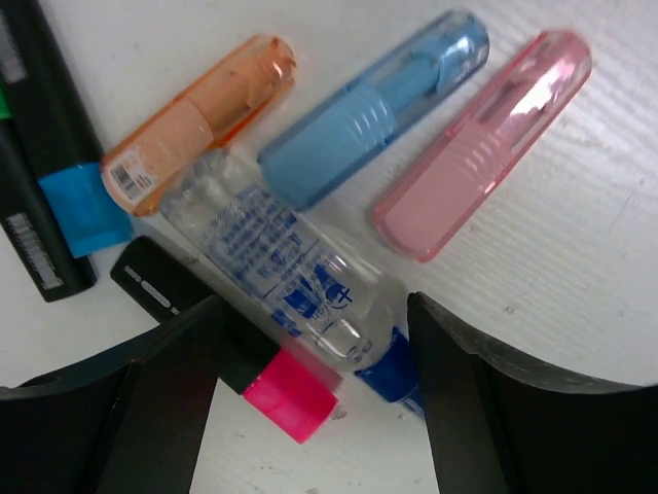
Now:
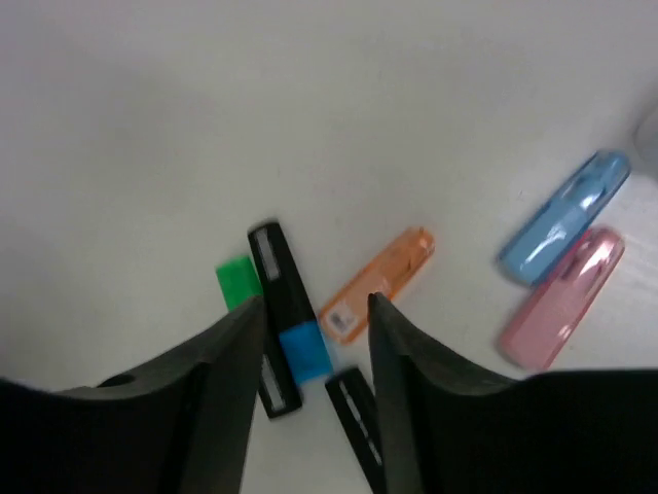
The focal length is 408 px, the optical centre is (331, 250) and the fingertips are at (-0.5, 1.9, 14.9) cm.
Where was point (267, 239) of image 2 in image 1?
out of view
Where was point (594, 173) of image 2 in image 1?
out of view
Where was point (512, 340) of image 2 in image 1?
[392, 210]
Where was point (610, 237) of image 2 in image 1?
[572, 50]
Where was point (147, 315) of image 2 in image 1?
out of view
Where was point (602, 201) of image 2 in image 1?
out of view
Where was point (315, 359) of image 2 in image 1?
[101, 221]
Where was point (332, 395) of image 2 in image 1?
[122, 280]
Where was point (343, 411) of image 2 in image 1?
[143, 297]
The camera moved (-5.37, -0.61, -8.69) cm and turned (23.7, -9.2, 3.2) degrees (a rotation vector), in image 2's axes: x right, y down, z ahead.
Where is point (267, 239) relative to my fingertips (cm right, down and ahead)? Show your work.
Same point in image 1: out of view, so can't triangulate
Depth ~ 27.0 cm
Right of the camera = (x - centre x) * depth / focal length = (267 - 331) * 27.0 / 408 = -4.2 cm
Down from the camera = (y - centre y) * depth / focal length = (239 - 250) * 27.0 / 408 = -0.7 cm
Offset = (right, down, depth) - fingertips = (-4.2, -0.7, 27.0) - (-0.5, 1.9, 14.9) = (-3.7, -2.6, 12.1) cm
Between the fingers? no
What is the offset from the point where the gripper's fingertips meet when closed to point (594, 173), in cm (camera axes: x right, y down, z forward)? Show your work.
Same point in image 1: out of view, so can't triangulate
Depth ~ 21.6 cm
Right of the camera ~ 14.2 cm
Down from the camera ~ -4.1 cm
Offset = (right, down, depth) - fingertips = (14.2, -4.1, 21.6) - (-0.5, 1.9, 14.9) = (14.7, -6.0, 6.7) cm
Between the fingers? no
